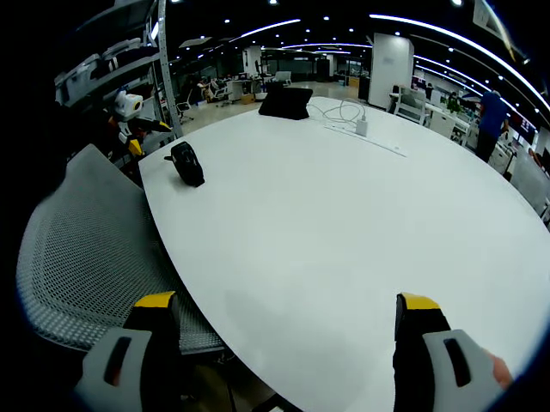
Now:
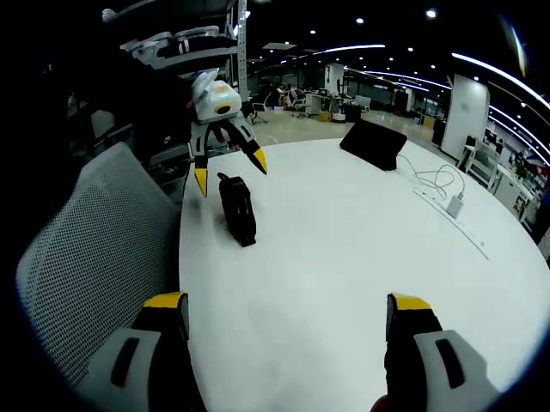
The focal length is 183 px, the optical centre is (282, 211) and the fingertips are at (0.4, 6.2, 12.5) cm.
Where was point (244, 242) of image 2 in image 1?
[196, 184]
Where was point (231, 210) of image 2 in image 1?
[181, 162]
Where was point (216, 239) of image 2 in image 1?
[174, 190]
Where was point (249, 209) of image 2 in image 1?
[195, 160]
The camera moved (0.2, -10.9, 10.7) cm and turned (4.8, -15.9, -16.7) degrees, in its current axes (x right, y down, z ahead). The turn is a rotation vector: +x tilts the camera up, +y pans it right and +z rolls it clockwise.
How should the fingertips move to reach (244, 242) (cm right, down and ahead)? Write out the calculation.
Same point in image 1: (196, 184)
Lens distortion: too large to triangulate
Depth: about 28.4 cm
Right of the camera: about -6.0 cm
Down from the camera: about 5.0 cm
From the fingertips = (right, down, depth) - fingertips = (-6.0, 5.0, 28.4) - (0.4, 6.2, 12.5) = (-6.4, -1.2, 15.9) cm
Between the fingers? no
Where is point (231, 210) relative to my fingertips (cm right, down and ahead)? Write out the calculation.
Same point in image 1: (181, 162)
Lens distortion: too large to triangulate
Depth: about 27.0 cm
Right of the camera: about -7.6 cm
Down from the camera: about 0.0 cm
From the fingertips = (right, down, depth) - fingertips = (-7.6, 0.0, 27.0) - (0.4, 6.2, 12.5) = (-8.0, -6.2, 14.5) cm
Between the fingers? no
